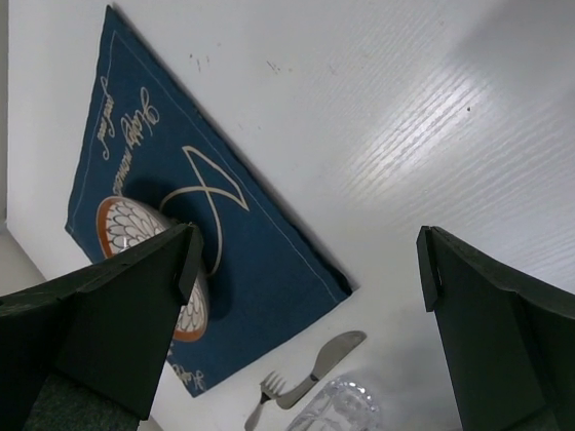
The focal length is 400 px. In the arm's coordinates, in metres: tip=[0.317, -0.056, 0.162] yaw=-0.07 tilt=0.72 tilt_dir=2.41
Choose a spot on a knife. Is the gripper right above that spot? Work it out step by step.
Knife: at (338, 348)
Where the gripper would land: (447, 128)
Gap right in the picture: about -0.081 m
Gap up in the picture: about -0.249 m
Picture right, in the arm's axes = (cos(yaw), sin(yaw)) = (cos(-0.07), sin(-0.07)) = (0.998, -0.070)
Picture up, in the arm's axes = (-sin(yaw), cos(yaw)) = (0.070, 0.998)
Move = gap right * picture right + gap up * picture up = -0.081 * (0.998, -0.070) + (-0.249) * (0.070, 0.998) = (-0.098, -0.243) m
New position = tip + move = (0.317, -0.056) + (-0.098, -0.243) = (0.219, -0.299) m
Length of the move = sqrt((-0.098)^2 + (-0.243)^2) = 0.262 m
Lined up (within 0.02 m)? 0.262 >= 0.02, so no
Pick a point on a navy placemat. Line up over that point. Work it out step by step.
Navy placemat: at (151, 149)
Where the gripper would land: (447, 128)
Gap right in the picture: about -0.325 m
Gap up in the picture: about -0.081 m
Picture right, in the arm's axes = (cos(yaw), sin(yaw)) = (cos(-0.07), sin(-0.07)) = (0.998, -0.070)
Picture up, in the arm's axes = (-sin(yaw), cos(yaw)) = (0.070, 0.998)
Move = gap right * picture right + gap up * picture up = -0.325 * (0.998, -0.070) + (-0.081) * (0.070, 0.998) = (-0.330, -0.058) m
New position = tip + move = (0.317, -0.056) + (-0.330, -0.058) = (-0.013, -0.114) m
Length of the move = sqrt((-0.330)^2 + (-0.058)^2) = 0.335 m
Lined up before the move (within 0.02 m)? 0.335 >= 0.02, so no
